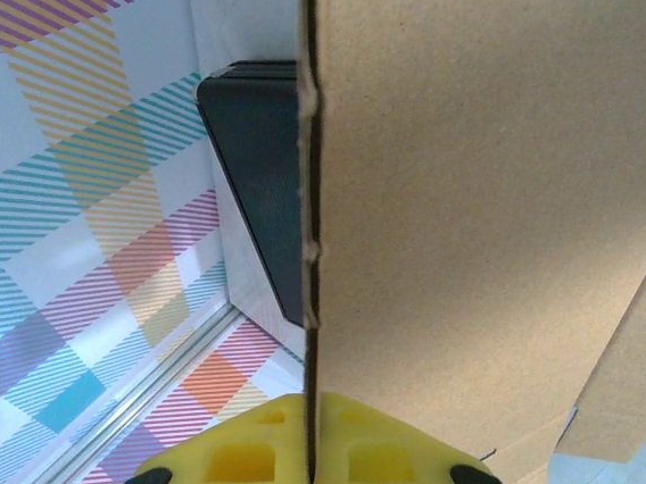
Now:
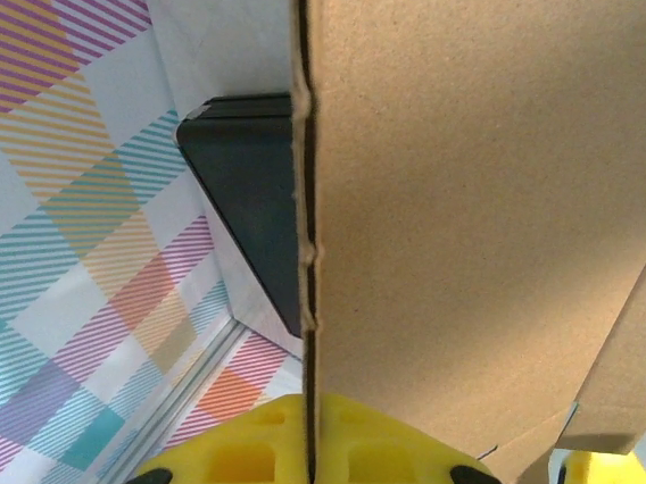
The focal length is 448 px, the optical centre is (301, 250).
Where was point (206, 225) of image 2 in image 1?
[214, 200]
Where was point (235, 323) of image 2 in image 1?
[231, 307]
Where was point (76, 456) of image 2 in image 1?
[52, 416]
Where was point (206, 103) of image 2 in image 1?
[231, 65]
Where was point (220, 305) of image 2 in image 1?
[217, 286]
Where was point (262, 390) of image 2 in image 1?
[248, 378]
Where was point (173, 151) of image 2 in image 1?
[192, 117]
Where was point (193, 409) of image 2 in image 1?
[177, 388]
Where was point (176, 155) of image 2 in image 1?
[195, 121]
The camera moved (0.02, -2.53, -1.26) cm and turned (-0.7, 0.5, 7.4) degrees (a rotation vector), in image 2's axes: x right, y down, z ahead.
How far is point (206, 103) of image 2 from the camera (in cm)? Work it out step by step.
Same point in image 1: (231, 65)
Lens distortion: small
Corrected for the turn = (231, 65) rotated by (0.7, -0.5, -7.4) degrees = (203, 69)
Disparity in y = 69 - 103 = -34 px
Pixels from centre = 69 - 250 = -181 px
Depth = (focal length * move down - pixels from centre * move ahead) / disparity = (448 * (-2.53) - (-181) * (-1.26)) / (-34) = (-1133.44 - 228.06) / (-34) = -1361.5 / (-34) = 40.0 cm
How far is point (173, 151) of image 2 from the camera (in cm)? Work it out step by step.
Same point in image 1: (192, 117)
Lens distortion: small
Corrected for the turn = (192, 117) rotated by (0.7, -0.5, -7.4) degrees = (171, 126)
Disparity in y = 126 - 151 = -25 px
Pixels from centre = 126 - 250 = -124 px
Depth = (focal length * move down - pixels from centre * move ahead) / disparity = (448 * (-2.53) - (-124) * (-1.26)) / (-25) = (-1133.44 - 156.24) / (-25) = -1289.68 / (-25) = 51.6 cm
